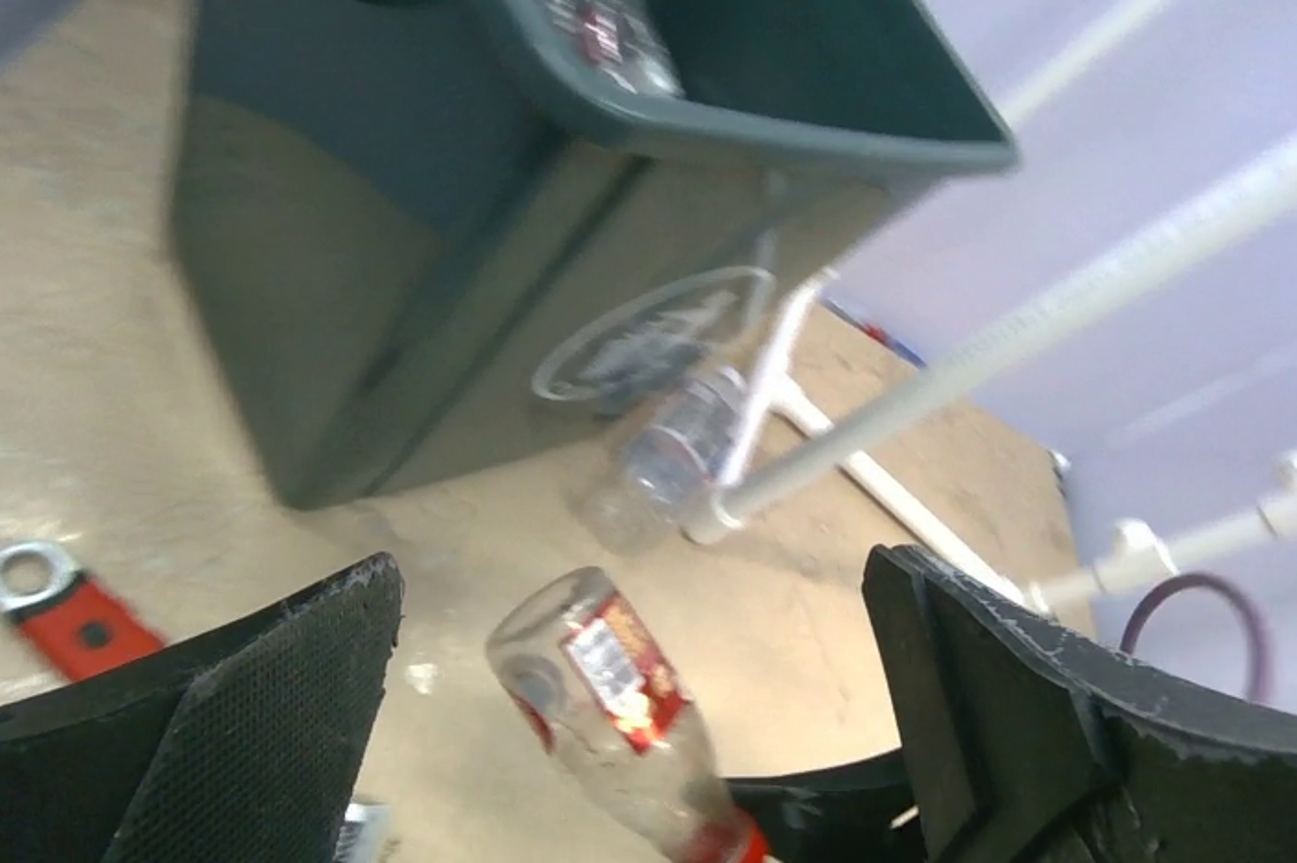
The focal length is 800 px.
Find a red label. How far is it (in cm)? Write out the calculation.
Pixel: (622, 664)
Edges: (590, 619), (666, 730)
Apparent span = √((666 − 590)² + (730 − 619)²) = 135 px
True span ≈ 5.3 cm
Distance = focal length × true span ÷ apparent span = 800 × 5.3 ÷ 135 = 31.4 cm
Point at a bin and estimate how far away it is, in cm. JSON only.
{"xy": [486, 235], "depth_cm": 24.2}
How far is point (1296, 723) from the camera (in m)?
0.068
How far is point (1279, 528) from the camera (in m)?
0.649
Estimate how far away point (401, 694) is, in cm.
43.2
